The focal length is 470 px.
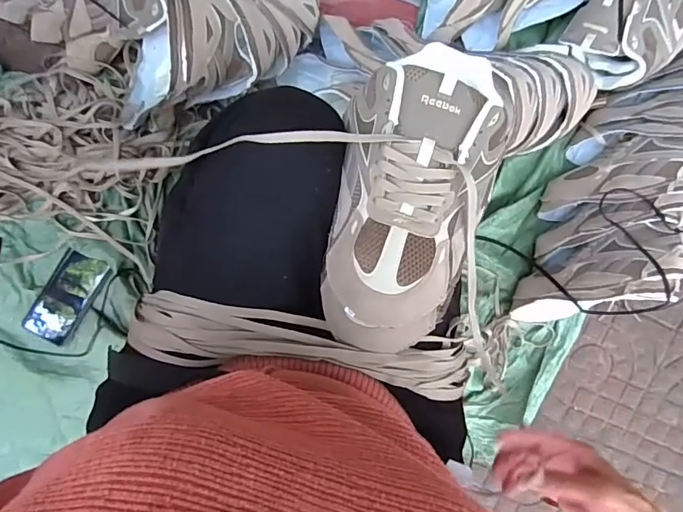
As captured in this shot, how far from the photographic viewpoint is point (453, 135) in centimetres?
38.4

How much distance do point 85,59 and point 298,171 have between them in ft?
1.619

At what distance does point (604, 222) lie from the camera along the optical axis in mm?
706

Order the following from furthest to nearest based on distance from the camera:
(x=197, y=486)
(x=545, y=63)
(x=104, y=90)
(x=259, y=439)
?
1. (x=104, y=90)
2. (x=545, y=63)
3. (x=259, y=439)
4. (x=197, y=486)

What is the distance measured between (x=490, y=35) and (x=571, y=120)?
178 millimetres

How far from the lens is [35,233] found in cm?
75.5

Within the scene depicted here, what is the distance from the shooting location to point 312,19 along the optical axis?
2.103 feet

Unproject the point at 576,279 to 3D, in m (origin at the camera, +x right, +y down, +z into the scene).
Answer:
(0.359, 0.036, 0.721)

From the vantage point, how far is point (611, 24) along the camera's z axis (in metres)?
0.649

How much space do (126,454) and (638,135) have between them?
782mm

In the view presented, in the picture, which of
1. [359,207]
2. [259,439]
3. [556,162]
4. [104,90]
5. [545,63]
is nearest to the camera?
[259,439]

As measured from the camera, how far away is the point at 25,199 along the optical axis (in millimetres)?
728

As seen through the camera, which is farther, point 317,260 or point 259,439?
point 317,260

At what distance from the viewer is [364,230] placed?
39.8 cm

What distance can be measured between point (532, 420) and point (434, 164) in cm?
61.7

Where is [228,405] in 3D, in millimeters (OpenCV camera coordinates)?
(-72, 95, 300)

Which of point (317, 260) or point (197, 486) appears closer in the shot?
point (197, 486)

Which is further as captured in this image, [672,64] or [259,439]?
[672,64]

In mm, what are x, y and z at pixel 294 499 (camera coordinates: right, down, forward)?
(-22, 112, 217)

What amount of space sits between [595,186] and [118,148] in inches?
28.50

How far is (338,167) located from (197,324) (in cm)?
18.6

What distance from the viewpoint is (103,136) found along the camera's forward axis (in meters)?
0.717

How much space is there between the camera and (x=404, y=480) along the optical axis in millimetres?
247
